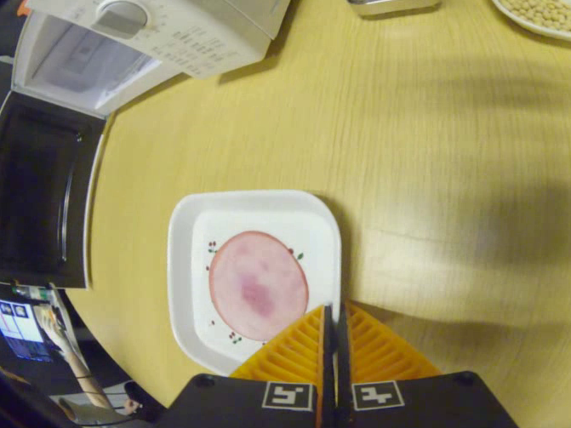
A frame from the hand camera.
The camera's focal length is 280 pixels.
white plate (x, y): 188,265
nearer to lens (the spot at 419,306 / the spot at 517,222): spot at 517,222
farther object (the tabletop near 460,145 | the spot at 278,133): spot at 278,133
